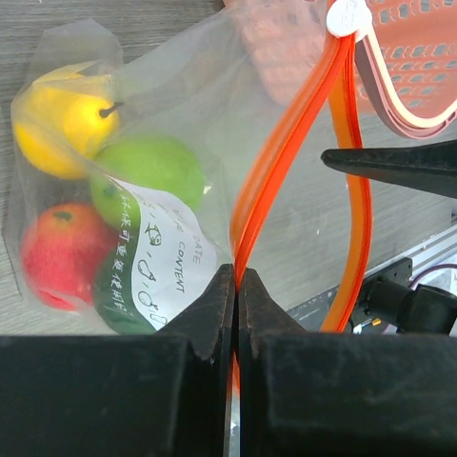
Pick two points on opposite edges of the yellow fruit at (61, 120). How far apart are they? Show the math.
Real span ≈ 8.5 cm
Endpoints: (32, 163), (92, 76)
Span in the image = √((92 - 32)² + (163 - 76)²) = 106 px
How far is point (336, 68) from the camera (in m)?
0.138
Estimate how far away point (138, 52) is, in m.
0.326
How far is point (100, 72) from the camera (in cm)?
30.9
